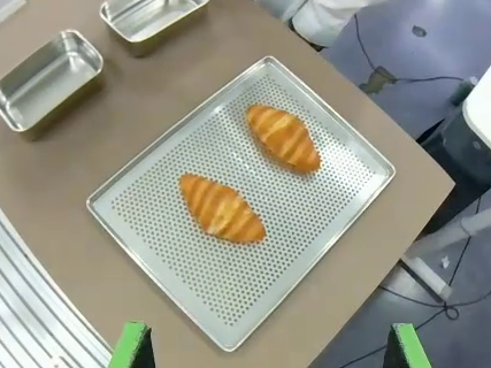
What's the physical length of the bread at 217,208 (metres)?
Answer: 0.137
